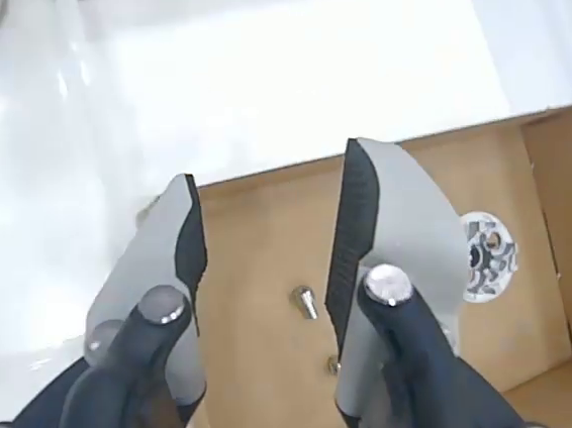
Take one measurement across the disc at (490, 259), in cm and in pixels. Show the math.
Real size ≈ 5.5 cm
Edges: (487, 213), (493, 299)
Size in pixels = √((493 - 487)² + (299 - 213)²) = 86 px
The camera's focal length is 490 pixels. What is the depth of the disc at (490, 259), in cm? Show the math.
Distance from the camera = focal length × real size / size in pixels = 490 × 5.5 / 86 = 31.3 cm
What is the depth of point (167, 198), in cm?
11.3
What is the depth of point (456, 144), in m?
0.377
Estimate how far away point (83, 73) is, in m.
0.298
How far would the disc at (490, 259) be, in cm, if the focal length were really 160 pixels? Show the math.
Distance from the camera = focal length × real size / size in pixels = 160 × 5.5 / 86 = 10.2 cm
